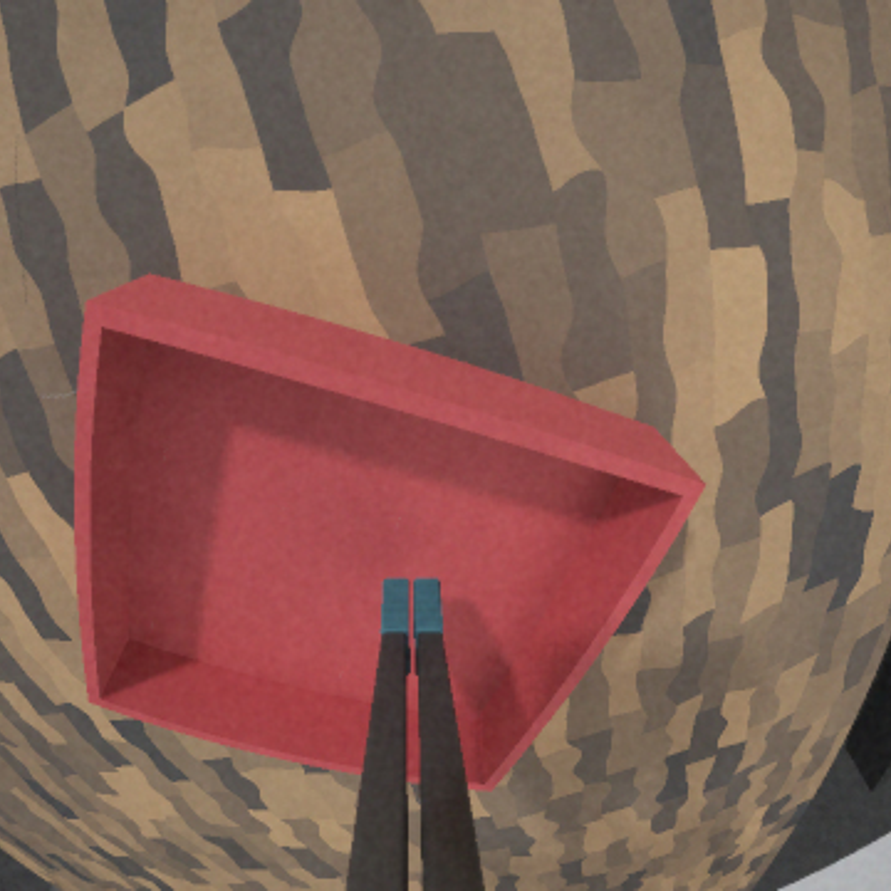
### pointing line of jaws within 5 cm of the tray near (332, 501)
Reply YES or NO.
YES

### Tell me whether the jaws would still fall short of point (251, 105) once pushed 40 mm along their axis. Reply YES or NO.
NO

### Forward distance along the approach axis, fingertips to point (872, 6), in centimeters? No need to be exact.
2 cm

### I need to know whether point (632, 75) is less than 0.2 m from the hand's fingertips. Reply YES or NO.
YES

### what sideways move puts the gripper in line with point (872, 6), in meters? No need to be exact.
right 0.11 m

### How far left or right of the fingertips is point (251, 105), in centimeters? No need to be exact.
left 3 cm

